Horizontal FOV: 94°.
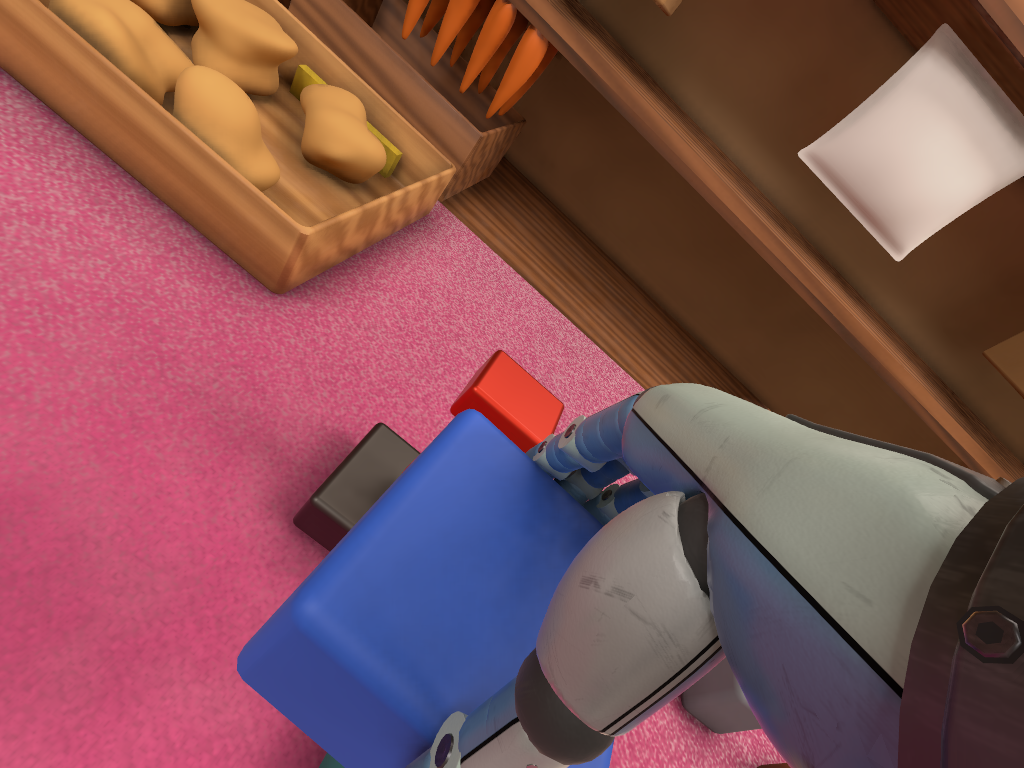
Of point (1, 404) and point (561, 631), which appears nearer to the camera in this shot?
point (561, 631)

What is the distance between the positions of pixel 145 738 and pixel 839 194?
1416 millimetres

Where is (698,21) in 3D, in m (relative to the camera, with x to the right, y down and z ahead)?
(0.544, -1.057, 1.401)

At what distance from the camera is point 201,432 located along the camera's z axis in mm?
377

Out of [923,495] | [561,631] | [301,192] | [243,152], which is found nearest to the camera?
[923,495]

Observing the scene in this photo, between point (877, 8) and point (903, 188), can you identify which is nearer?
point (903, 188)

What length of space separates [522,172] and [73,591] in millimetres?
1778

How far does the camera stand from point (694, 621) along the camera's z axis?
6.8cm

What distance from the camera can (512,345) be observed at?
27.64 inches

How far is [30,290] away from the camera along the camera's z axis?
360 millimetres

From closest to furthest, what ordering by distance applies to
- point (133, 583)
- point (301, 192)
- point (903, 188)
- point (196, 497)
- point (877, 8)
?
1. point (133, 583)
2. point (196, 497)
3. point (301, 192)
4. point (903, 188)
5. point (877, 8)

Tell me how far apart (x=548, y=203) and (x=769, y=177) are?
73.2cm

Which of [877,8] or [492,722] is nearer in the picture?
[492,722]

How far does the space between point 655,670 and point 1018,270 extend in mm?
2115

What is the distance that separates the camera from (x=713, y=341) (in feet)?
6.219

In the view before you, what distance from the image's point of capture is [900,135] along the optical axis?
98.4 centimetres

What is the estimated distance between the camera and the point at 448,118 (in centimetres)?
111.1

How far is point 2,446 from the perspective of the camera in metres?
0.301

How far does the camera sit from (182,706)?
0.284 meters

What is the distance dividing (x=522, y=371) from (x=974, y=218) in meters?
1.848

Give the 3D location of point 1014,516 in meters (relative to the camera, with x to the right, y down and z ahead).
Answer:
(0.040, 0.011, 0.039)

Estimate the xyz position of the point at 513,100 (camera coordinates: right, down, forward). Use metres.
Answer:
(0.004, -0.722, 1.225)

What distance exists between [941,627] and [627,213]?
186.0 centimetres
